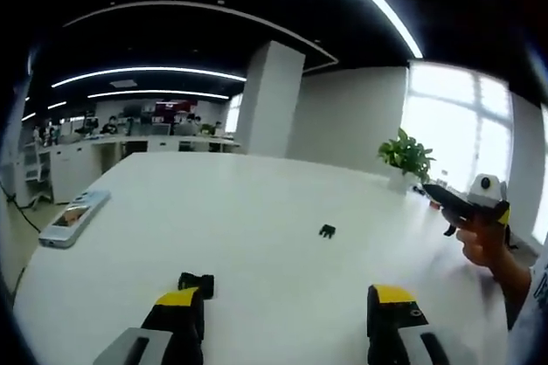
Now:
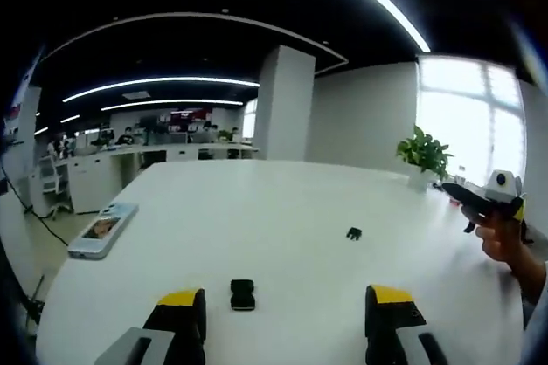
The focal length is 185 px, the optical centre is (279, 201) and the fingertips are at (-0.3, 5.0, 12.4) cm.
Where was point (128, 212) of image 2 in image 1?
[100, 200]
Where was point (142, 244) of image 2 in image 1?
[110, 232]
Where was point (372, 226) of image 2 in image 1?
[349, 226]
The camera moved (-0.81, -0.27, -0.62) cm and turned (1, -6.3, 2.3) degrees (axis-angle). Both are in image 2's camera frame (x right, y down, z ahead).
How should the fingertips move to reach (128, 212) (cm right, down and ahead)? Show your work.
Same point in image 1: (100, 200)
Lens distortion: too large to triangulate
Depth by eye ≈ 20.3 cm
Right of the camera ≈ -22.1 cm
Down from the camera ≈ 1.7 cm
From the fingertips = (right, down, depth) - fingertips = (-22.1, 1.7, 20.3) - (-0.3, 5.0, 12.4) = (-21.8, -3.3, 7.9) cm
Is that point where the fingertips would close? no
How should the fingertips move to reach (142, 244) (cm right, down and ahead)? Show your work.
Same point in image 1: (110, 232)
Lens distortion: too large to triangulate
Depth by eye ≈ 15.7 cm
Right of the camera ≈ -14.9 cm
Down from the camera ≈ 4.7 cm
From the fingertips = (right, down, depth) - fingertips = (-14.9, 4.7, 15.7) - (-0.3, 5.0, 12.4) = (-14.6, -0.3, 3.3) cm
Is that point where the fingertips would close? no
